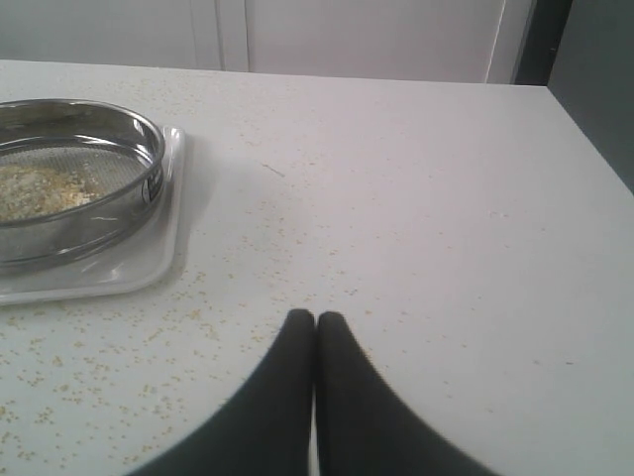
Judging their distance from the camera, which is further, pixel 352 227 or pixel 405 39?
pixel 405 39

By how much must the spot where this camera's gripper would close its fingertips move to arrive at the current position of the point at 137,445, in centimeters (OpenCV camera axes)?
(-9.4, 8.9, 14.1)

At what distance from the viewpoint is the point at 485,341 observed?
0.322 meters

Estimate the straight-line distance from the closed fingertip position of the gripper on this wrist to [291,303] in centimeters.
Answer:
22.7

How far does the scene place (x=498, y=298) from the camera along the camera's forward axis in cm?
35.4

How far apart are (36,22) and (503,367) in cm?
116.6

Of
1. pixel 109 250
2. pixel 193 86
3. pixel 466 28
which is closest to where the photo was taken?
pixel 109 250

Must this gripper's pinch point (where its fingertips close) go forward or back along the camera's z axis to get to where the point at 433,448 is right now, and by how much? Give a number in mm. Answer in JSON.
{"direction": "back", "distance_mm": 58}

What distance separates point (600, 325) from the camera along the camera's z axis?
13.25 inches

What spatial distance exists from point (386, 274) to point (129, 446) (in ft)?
0.669

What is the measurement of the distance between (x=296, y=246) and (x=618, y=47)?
634 millimetres

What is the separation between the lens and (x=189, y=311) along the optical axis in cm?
33.6

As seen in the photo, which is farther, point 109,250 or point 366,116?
point 366,116

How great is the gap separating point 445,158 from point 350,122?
126 millimetres

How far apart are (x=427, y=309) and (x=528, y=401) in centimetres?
8.4

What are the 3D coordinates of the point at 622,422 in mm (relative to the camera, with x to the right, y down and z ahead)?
(173, 116, 277)

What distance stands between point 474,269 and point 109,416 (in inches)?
10.57

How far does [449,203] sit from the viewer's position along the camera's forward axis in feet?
1.475

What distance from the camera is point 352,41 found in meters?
1.032

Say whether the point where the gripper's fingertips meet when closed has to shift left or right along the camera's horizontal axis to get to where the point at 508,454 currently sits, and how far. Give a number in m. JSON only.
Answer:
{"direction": "right", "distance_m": 0.103}

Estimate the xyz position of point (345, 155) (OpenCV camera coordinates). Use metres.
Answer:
(0.031, -0.067, 0.518)

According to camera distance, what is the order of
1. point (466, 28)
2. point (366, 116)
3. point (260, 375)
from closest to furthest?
1. point (260, 375)
2. point (366, 116)
3. point (466, 28)

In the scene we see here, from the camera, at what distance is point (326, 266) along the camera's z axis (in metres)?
0.376

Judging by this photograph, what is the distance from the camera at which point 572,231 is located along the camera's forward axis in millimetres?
420

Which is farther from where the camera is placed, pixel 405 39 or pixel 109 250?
pixel 405 39

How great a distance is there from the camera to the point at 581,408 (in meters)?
0.285

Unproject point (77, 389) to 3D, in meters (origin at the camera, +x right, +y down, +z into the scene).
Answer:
(-0.139, 0.100, 0.287)
